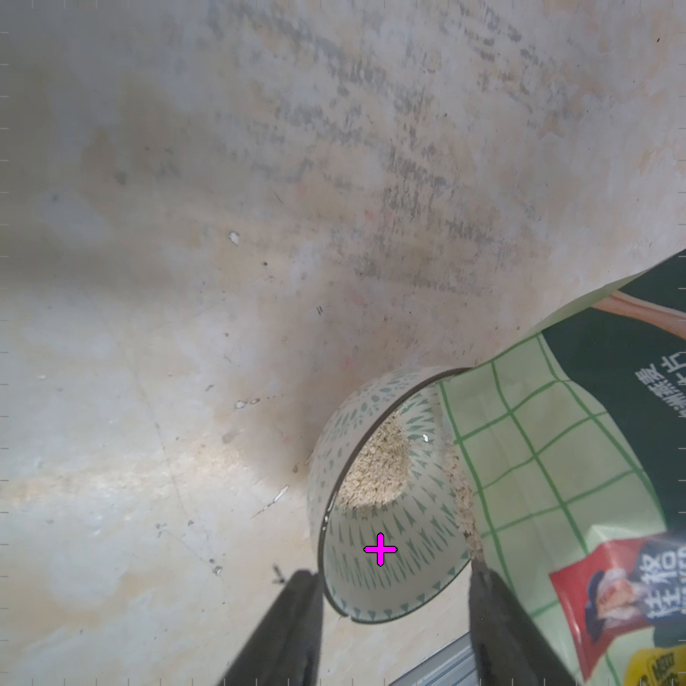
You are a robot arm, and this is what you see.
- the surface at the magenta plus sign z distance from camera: 201 mm
